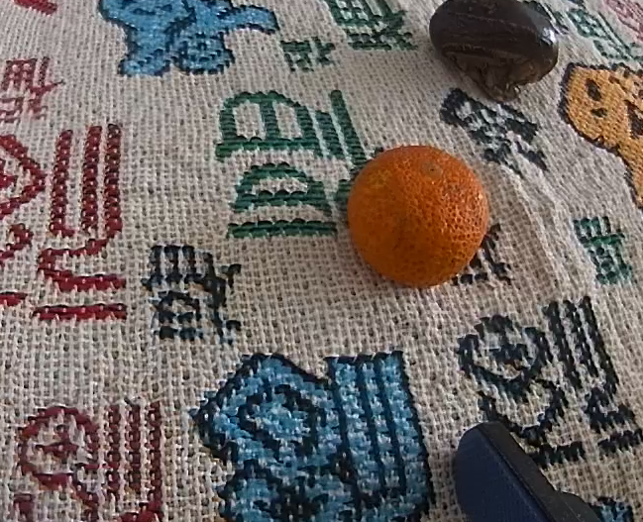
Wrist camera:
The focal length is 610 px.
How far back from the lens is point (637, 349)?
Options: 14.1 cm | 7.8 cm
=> 14.1 cm
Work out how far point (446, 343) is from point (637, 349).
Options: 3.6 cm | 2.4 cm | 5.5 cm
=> 5.5 cm
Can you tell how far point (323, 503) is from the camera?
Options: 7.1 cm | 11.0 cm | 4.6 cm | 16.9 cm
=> 11.0 cm
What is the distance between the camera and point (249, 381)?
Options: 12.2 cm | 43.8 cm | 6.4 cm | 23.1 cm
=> 12.2 cm
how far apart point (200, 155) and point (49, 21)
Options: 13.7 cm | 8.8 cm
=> 8.8 cm
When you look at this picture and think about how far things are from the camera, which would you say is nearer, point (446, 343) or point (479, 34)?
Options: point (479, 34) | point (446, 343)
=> point (446, 343)
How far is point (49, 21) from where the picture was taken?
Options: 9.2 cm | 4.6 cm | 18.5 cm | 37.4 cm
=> 18.5 cm
